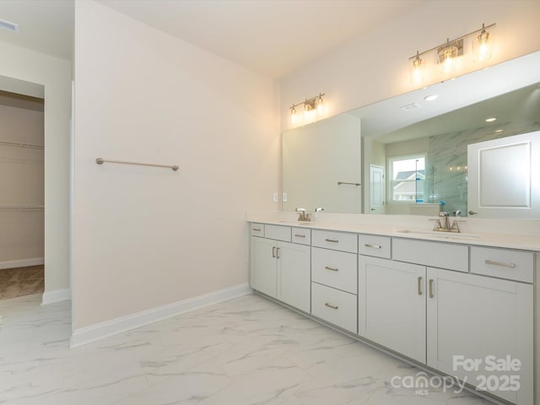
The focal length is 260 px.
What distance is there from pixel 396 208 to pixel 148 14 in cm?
259

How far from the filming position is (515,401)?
1252mm

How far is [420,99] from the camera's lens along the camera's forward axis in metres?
2.06

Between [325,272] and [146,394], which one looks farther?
[325,272]

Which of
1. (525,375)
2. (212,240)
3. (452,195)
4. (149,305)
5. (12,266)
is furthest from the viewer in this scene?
(12,266)

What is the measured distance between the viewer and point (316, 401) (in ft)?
4.52

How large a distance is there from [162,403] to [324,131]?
2.58 meters

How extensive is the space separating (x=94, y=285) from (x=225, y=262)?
119cm

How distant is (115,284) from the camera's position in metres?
2.10

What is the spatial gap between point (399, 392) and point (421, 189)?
1398 mm

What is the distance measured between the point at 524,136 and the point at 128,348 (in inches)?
117

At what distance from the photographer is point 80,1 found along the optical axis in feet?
6.32

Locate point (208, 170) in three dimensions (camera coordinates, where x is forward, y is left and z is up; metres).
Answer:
(2.67, 0.62, 0.32)

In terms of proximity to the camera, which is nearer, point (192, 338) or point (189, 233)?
point (192, 338)

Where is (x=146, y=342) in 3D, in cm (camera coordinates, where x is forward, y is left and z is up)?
(195, 92, -104)

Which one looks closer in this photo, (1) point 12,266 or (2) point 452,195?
(2) point 452,195

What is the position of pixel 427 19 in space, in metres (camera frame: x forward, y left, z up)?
(2.00, -1.20, 1.39)

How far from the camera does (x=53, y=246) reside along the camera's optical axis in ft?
9.30

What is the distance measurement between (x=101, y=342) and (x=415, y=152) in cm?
284

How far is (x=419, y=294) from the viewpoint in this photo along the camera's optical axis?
1.57 meters

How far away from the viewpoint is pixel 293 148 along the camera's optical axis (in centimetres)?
315

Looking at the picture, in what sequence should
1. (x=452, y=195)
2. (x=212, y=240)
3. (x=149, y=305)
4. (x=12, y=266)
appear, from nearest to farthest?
(x=452, y=195) < (x=149, y=305) < (x=212, y=240) < (x=12, y=266)

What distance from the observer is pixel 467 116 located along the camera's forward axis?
1848 millimetres
